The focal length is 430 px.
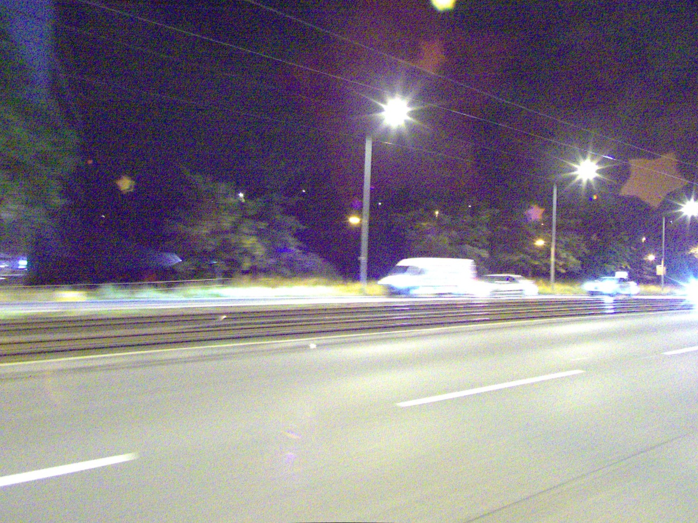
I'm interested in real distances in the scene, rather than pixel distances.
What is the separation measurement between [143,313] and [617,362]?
10.9 meters

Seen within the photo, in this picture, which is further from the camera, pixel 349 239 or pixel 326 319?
pixel 349 239

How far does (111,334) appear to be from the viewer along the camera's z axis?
26.5ft

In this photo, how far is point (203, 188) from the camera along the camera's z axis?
31.1 metres

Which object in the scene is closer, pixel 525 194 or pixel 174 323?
pixel 174 323

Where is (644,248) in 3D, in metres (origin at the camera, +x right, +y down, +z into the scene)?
(48.24, -1.98, 70.47)

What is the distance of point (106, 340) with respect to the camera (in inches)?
310

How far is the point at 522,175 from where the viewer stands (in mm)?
53733

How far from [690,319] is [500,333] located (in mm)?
7329

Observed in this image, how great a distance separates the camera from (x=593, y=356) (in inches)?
275

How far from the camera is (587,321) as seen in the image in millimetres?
10768

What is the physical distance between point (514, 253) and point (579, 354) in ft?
148

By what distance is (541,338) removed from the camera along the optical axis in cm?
842

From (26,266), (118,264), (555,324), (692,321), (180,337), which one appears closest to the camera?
(180,337)

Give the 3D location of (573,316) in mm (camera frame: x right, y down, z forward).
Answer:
(6140, 1455, 11795)

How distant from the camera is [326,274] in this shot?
138 ft

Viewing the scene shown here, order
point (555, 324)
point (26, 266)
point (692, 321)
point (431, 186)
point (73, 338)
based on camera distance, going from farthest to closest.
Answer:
point (431, 186)
point (26, 266)
point (692, 321)
point (555, 324)
point (73, 338)

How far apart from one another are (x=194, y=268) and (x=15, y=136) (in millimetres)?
14594

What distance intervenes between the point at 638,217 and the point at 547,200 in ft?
105

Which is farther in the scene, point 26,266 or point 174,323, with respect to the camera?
point 26,266

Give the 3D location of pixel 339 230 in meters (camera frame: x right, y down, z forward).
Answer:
(-1.18, -3.50, 50.47)

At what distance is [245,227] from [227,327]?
23.2 meters

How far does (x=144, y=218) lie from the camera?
69.1 m
